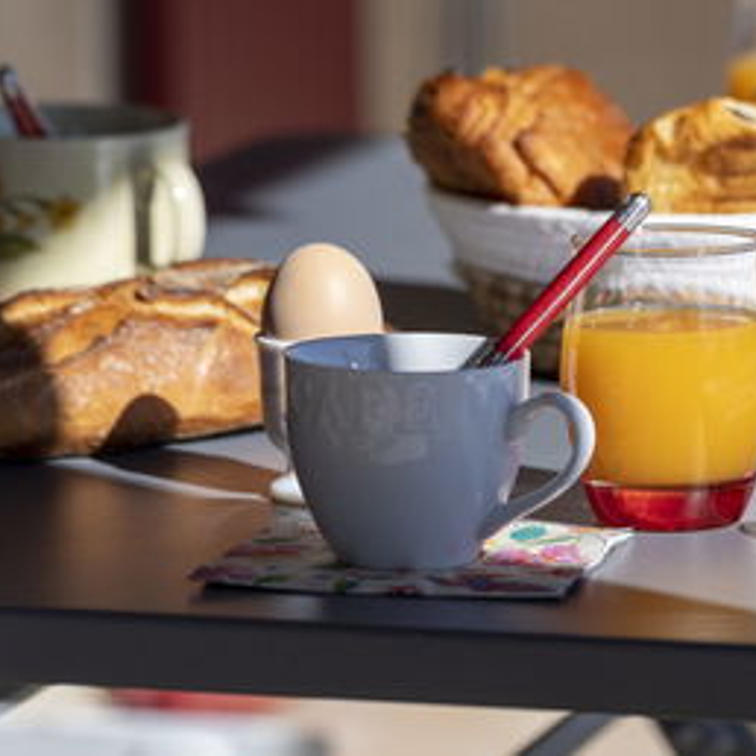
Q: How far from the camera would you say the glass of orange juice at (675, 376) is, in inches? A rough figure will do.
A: Close to 52 in.
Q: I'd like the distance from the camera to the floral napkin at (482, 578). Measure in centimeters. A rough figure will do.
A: Estimated at 125 cm.
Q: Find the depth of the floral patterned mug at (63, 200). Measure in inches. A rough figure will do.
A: About 63 in from the camera.
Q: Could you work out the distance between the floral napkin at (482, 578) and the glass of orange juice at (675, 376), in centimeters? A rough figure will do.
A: 11 cm or so.
